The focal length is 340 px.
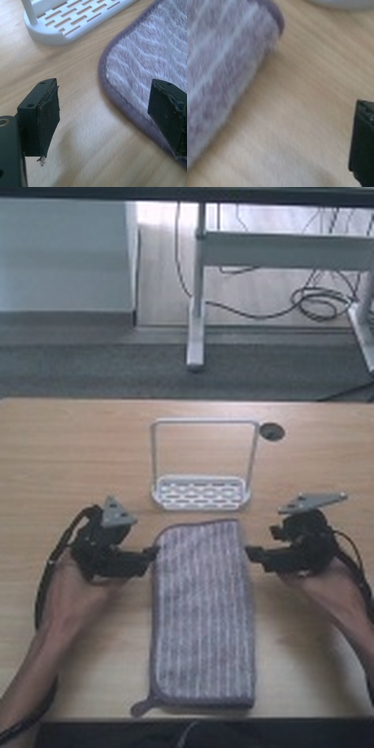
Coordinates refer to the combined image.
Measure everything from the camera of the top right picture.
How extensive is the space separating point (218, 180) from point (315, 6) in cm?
10.3

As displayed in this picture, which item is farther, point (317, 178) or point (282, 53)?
point (282, 53)

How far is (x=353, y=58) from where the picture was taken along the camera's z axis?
16.7cm

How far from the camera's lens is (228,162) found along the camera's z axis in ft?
0.455

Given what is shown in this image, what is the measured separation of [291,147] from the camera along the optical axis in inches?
5.64

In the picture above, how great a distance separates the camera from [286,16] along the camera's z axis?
179 millimetres

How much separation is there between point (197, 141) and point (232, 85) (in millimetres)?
27

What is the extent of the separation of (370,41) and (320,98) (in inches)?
1.61

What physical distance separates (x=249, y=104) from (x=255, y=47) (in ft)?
0.085

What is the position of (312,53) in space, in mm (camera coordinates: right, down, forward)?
(15, -19, 167)

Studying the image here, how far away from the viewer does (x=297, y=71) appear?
0.162 meters

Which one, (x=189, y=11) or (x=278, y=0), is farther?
(x=278, y=0)

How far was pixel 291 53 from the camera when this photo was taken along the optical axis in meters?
0.167

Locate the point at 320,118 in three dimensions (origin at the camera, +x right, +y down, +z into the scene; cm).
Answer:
(1.7, 1.1, 15.0)

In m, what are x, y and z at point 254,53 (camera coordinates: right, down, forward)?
(-0.012, -0.017, 0.146)

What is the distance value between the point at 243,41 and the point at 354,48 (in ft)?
0.186

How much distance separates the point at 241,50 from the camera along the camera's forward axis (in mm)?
143

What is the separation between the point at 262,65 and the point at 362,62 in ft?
0.154

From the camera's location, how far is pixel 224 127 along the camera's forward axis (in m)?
0.146

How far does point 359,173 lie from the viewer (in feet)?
0.331
